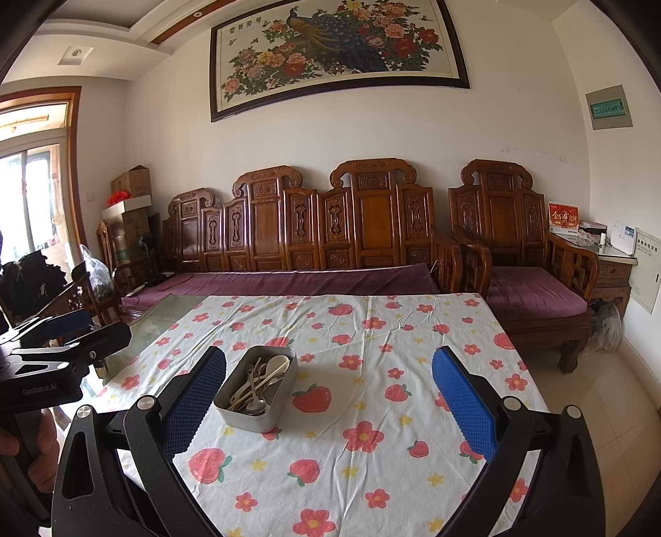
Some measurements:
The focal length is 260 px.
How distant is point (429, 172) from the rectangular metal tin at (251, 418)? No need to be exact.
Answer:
5 feet.
